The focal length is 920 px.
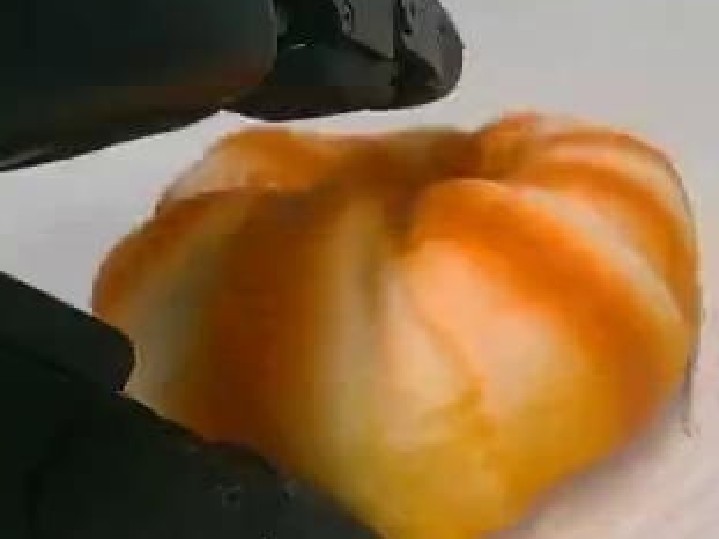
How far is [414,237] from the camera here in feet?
0.489

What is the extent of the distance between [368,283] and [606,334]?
0.040 metres

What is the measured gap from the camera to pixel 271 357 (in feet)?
0.446

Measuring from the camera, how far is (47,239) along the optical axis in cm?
27.2

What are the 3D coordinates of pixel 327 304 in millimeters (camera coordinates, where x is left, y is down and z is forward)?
(5, 5, 139)

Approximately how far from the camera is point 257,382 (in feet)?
0.444

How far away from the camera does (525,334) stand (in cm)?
14.3

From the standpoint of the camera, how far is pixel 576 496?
0.165 metres

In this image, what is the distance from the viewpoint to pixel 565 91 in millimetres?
251

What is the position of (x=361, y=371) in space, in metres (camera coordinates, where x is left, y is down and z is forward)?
(0.000, 0.015, 0.135)

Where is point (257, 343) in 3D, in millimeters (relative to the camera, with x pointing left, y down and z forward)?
(16, 11, 137)

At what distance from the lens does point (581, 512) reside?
16.3 cm

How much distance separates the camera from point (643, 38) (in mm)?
259
